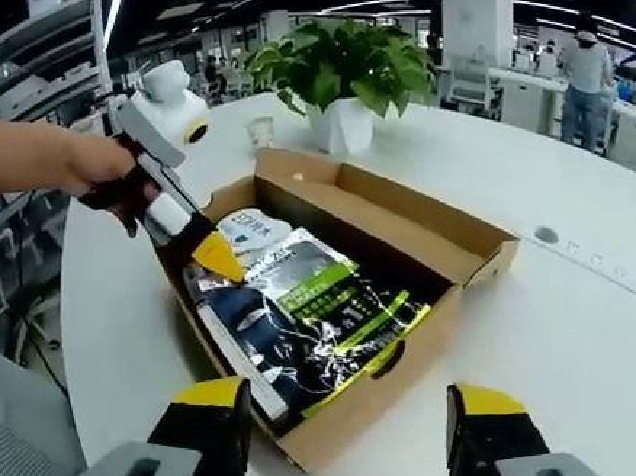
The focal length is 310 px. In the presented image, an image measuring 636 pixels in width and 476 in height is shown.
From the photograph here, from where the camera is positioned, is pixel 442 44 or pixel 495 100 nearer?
pixel 495 100

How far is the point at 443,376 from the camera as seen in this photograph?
0.225 m

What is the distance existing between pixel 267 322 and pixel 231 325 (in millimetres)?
29

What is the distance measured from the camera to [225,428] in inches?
2.90

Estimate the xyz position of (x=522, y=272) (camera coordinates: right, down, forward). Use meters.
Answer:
(0.241, 0.041, 0.305)

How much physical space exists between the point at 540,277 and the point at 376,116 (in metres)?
0.766

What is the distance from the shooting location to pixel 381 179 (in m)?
0.422

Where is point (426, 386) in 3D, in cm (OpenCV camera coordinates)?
(8.7, 12.4, 22.1)

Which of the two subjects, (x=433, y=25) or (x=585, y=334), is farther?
(x=433, y=25)

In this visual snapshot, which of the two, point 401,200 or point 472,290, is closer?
point 472,290

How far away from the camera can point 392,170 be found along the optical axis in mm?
561

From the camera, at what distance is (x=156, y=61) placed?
5118mm

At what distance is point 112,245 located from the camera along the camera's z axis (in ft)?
1.545

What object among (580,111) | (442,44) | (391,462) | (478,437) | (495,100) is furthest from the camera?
(442,44)

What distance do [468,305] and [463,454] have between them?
25.1cm

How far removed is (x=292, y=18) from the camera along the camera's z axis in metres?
5.296

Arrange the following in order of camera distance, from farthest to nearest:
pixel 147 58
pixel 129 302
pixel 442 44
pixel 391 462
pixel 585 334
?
pixel 147 58 → pixel 442 44 → pixel 129 302 → pixel 585 334 → pixel 391 462

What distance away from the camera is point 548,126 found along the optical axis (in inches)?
91.42

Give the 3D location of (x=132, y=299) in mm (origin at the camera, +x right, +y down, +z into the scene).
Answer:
(-249, 80, 351)

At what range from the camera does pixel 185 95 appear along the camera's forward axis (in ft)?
0.731

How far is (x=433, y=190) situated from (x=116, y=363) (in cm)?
51.8

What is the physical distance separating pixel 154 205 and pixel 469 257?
1.034 feet

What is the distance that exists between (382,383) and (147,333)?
27.3 cm
